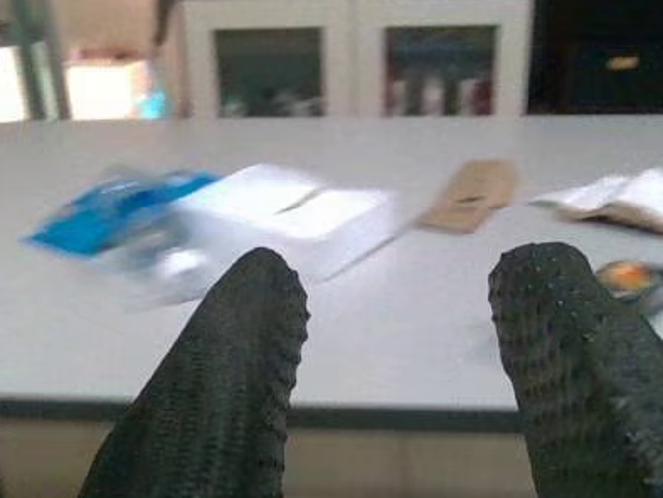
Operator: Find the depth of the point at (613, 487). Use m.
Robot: around 0.06 m
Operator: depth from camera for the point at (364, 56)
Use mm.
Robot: around 1407 mm
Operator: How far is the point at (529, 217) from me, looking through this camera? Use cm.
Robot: around 55 cm
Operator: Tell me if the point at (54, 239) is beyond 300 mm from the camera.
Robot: yes
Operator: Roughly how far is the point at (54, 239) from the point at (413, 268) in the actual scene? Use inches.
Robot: around 11 in
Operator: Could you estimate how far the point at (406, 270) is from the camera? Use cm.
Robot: around 47 cm
